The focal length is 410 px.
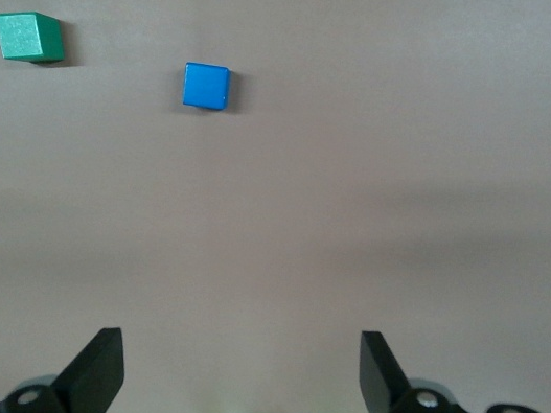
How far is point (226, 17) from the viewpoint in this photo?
501mm

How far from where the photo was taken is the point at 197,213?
569 mm

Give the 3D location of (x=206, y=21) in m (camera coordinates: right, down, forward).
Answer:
(-0.087, -0.235, 0.503)

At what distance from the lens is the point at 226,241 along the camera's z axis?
0.58 m

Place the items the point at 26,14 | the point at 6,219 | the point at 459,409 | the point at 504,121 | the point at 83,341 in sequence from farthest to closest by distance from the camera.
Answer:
the point at 83,341
the point at 6,219
the point at 504,121
the point at 26,14
the point at 459,409

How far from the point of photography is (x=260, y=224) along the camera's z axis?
0.57 meters

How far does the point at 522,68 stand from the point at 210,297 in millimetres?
529

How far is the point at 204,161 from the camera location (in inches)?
21.65

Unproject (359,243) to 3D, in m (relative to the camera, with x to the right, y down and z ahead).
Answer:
(0.119, 0.052, 0.581)

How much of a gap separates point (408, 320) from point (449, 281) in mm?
84

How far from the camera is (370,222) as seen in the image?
0.57 m

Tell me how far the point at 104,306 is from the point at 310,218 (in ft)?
1.10

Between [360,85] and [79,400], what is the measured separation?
48.9cm

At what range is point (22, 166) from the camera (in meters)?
0.55

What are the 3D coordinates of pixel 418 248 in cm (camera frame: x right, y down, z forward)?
(20.5, 6.0, 58.3)

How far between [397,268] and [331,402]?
0.25 meters

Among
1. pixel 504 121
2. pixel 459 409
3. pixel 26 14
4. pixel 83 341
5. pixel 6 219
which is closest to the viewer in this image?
pixel 459 409

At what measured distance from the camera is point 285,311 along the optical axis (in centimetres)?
60.9

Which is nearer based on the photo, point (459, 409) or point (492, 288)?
point (459, 409)

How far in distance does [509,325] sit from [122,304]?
1.916 feet

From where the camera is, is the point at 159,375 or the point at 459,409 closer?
the point at 459,409

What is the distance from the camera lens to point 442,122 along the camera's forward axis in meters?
0.54

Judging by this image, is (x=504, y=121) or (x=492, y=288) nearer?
(x=504, y=121)
